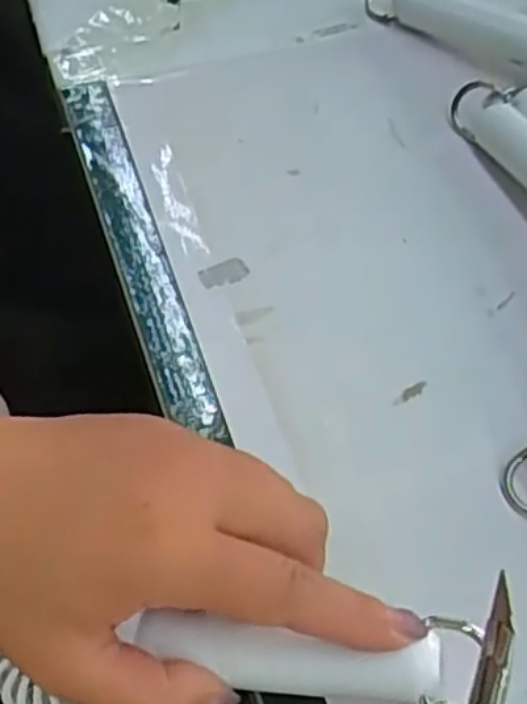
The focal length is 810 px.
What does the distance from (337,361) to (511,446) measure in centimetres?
8.3

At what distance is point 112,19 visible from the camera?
1.553 feet

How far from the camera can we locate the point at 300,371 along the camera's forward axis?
1.185 feet

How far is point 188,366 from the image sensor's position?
1.171 ft

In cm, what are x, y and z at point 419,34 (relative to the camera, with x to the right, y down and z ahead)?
(9.3, -18.8, 49.3)

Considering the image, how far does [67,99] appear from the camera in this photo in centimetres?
43.7

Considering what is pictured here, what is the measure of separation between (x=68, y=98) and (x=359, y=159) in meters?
0.159

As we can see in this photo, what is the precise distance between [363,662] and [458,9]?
0.390 meters

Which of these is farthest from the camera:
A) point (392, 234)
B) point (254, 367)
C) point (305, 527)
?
point (392, 234)

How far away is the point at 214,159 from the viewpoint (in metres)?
0.420

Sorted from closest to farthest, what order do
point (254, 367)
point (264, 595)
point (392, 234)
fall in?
point (264, 595), point (254, 367), point (392, 234)

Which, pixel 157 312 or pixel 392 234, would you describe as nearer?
pixel 157 312

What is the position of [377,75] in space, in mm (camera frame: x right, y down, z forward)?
(66, -158, 475)

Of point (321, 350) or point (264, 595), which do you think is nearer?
point (264, 595)

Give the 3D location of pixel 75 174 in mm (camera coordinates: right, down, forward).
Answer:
(-162, -152, 702)

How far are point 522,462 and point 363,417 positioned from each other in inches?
2.67

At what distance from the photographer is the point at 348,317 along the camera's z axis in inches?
14.86

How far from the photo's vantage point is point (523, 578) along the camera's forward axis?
31.9cm

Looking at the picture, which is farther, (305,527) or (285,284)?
(285,284)

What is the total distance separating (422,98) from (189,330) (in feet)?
0.687

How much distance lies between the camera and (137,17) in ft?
1.556

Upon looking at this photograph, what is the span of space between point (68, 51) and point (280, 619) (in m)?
0.350

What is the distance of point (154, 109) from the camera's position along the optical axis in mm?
441
